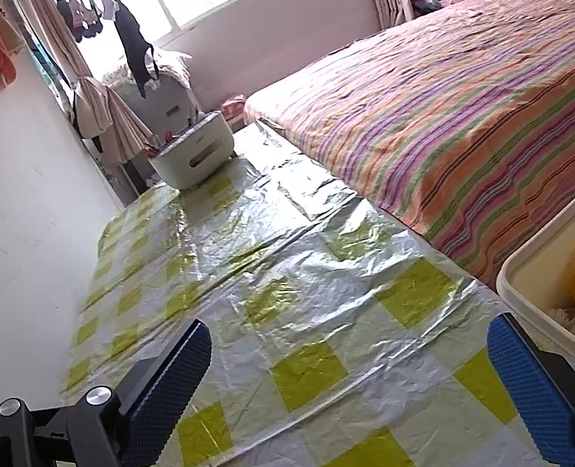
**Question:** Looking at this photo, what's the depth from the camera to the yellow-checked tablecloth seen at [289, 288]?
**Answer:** Roughly 376 millimeters from the viewpoint.

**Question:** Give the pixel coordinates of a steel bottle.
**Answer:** This image doesn't seem to have a steel bottle in it.

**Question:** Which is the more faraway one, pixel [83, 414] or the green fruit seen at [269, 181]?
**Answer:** I can't answer that: there isn't a green fruit in the photo.

